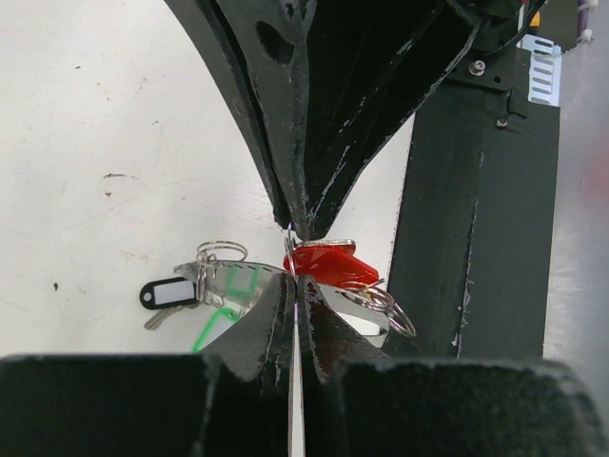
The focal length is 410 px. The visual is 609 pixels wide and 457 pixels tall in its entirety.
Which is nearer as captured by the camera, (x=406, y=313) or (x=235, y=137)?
(x=406, y=313)

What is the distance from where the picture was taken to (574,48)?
0.39m

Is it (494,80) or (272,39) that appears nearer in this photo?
(272,39)

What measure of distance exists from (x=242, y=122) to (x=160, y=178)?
0.808 feet

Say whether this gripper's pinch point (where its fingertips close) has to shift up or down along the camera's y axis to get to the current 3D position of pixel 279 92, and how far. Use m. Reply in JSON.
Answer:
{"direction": "up", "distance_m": 0.048}

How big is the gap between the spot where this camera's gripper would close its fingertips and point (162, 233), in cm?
20.6

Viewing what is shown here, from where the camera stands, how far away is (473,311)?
32.4 cm

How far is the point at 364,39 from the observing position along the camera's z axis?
0.332 feet

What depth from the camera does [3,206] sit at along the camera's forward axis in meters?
0.32

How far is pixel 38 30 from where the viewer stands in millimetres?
359

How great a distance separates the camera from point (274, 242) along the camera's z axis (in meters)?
0.33

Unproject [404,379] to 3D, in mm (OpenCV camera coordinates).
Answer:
(8, 12, 33)

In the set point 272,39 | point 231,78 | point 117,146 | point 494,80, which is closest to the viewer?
point 272,39

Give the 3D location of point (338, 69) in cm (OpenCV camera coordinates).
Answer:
(0.8, -3.9, 10.1)

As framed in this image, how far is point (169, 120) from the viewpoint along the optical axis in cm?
34.7

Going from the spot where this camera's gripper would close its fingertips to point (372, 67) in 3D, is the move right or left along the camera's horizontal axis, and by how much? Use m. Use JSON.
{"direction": "right", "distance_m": 0.020}

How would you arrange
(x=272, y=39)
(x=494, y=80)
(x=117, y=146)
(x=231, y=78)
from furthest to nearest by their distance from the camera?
(x=494, y=80), (x=117, y=146), (x=231, y=78), (x=272, y=39)

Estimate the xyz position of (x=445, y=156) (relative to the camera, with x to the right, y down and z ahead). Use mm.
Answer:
(121, -62, 355)

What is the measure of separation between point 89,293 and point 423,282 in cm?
25.8

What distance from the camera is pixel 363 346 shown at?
0.08m

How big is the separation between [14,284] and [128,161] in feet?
0.41

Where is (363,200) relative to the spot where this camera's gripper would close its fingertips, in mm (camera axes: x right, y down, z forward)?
(51, -43, 192)

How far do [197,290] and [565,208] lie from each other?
31.1cm

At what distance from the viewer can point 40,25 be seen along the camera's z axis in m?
0.36

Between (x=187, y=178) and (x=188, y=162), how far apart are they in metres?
0.01

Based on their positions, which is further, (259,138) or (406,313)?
(406,313)
